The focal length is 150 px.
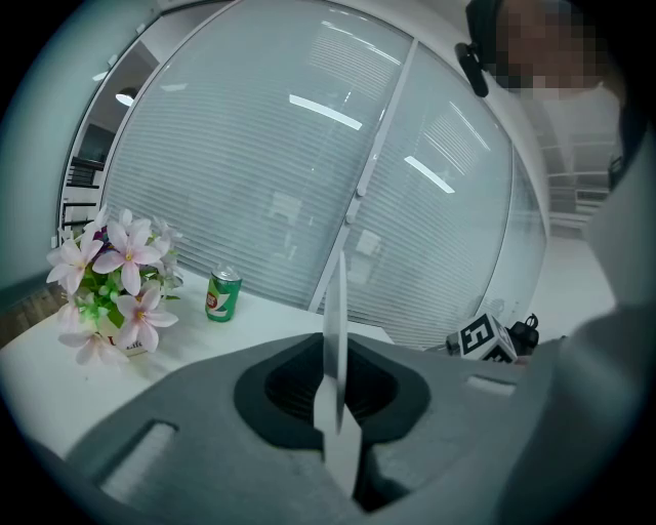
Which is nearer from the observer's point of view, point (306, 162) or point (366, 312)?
point (306, 162)

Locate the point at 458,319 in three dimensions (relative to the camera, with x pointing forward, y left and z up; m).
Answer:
(0.777, -0.828, -0.383)

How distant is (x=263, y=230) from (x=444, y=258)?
0.783 metres

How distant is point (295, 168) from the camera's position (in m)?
0.449

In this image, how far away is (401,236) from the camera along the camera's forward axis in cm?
56.7

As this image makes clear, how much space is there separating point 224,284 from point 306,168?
413 mm

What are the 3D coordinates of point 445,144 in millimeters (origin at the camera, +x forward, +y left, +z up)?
(522, -549, 542)

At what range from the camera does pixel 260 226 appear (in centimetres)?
46.6

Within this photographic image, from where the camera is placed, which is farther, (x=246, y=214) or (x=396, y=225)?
(x=396, y=225)

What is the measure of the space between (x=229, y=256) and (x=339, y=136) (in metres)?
0.552

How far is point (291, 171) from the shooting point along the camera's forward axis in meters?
0.449

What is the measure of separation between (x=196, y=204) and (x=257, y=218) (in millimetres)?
224

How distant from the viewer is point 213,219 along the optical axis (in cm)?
42.8

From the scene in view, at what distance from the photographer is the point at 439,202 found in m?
0.573

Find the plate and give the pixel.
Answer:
(335, 318)

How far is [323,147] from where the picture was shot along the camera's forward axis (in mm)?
449

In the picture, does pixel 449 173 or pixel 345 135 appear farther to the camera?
pixel 449 173

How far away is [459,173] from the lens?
0.567 metres
